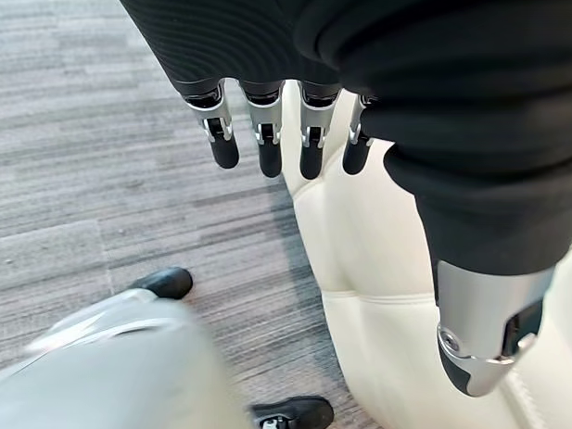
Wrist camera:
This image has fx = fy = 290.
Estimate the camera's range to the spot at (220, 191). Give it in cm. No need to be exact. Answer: 63cm or so.
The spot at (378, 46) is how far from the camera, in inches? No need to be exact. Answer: About 2in from the camera.
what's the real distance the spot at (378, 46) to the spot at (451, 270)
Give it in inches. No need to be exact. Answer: About 2in, straight-line.
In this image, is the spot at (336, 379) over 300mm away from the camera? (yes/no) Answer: Yes.
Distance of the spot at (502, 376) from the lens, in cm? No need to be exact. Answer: 8cm.
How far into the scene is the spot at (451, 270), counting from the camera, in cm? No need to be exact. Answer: 7cm.
